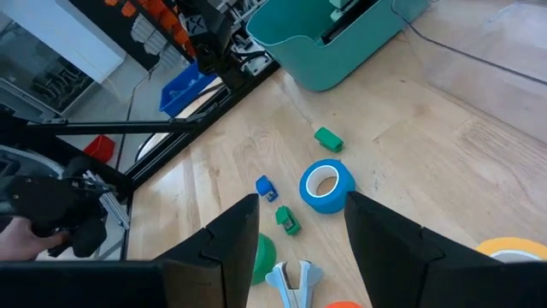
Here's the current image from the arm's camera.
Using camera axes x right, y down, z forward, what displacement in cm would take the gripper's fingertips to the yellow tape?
(15.4, 4.8, 9.3)
